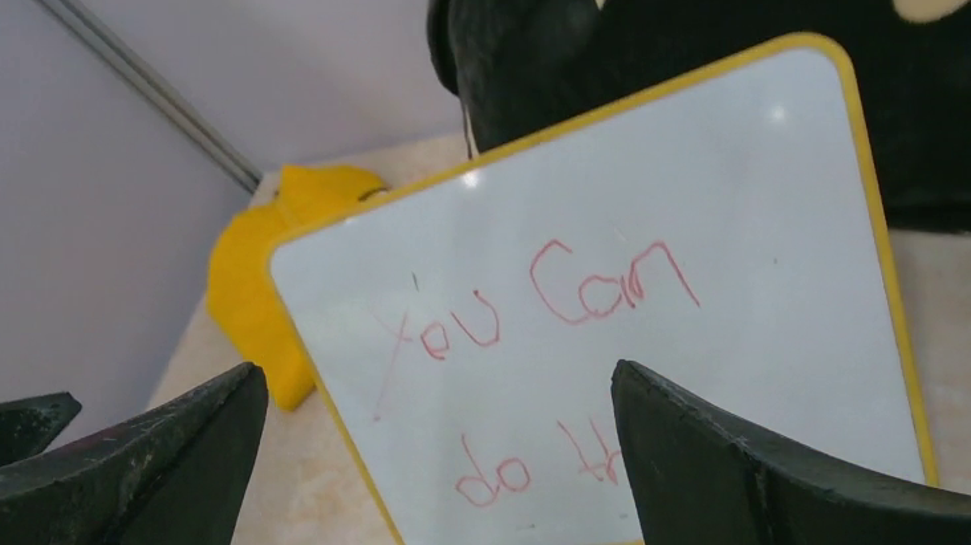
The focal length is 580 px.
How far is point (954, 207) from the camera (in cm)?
40.5
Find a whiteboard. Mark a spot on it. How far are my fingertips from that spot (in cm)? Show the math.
Where the fingertips would meet: pixel (440, 373), depth ≈ 14.9 cm
Whiteboard: pixel (659, 238), depth ≈ 30.8 cm
Forward = object depth - fingertip depth = 30.8 - 14.9 = 15.9 cm
Right of the fingertips ≈ 11.4 cm
Down from the fingertips ≈ -5.1 cm
Total distance = √(forward² + right² + down²) = √(15.9² + 11.4² + (-5.1)²) = 20.2 cm
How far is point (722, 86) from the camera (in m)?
0.275
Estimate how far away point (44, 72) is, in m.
0.726
